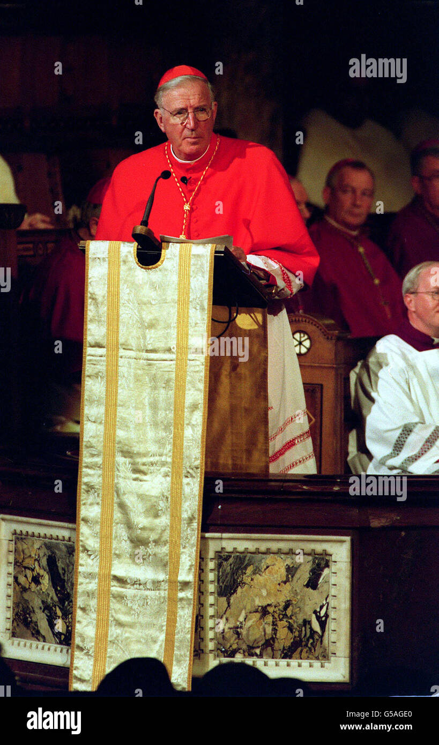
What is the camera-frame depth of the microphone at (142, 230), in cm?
603.1
